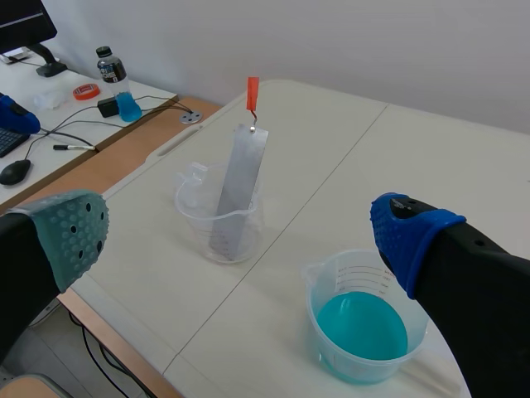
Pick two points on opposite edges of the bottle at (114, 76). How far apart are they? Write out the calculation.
Physical size ≈ 22.6 cm
Opposite edges: (102, 47), (134, 121)
Size in the image = √((134 - 102)² + (121 - 47)²) = 81 px
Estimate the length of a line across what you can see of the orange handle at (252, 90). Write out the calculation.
Physical size ≈ 3.3 cm
Opposite edges: (252, 110), (253, 77)
Size in the image = √((253 - 252)² + (110 - 77)²) = 33 px
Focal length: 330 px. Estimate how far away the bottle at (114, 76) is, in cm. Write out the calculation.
Distance from the camera = focal length · physical size / size in the image = 330 · 22.6 / 81 = 92.1 cm
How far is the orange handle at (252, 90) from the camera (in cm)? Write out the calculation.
Distance from the camera = focal length · physical size / size in the image = 330 · 3.3 / 33 = 33.0 cm
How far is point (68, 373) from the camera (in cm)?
123.7
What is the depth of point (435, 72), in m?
0.63
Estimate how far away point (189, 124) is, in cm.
100.7
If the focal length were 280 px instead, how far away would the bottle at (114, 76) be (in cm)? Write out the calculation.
Distance from the camera = focal length · physical size / size in the image = 280 · 22.6 / 81 = 78.1 cm
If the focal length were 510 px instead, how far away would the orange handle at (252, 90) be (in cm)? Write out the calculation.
Distance from the camera = focal length · physical size / size in the image = 510 · 3.3 / 33 = 51.0 cm
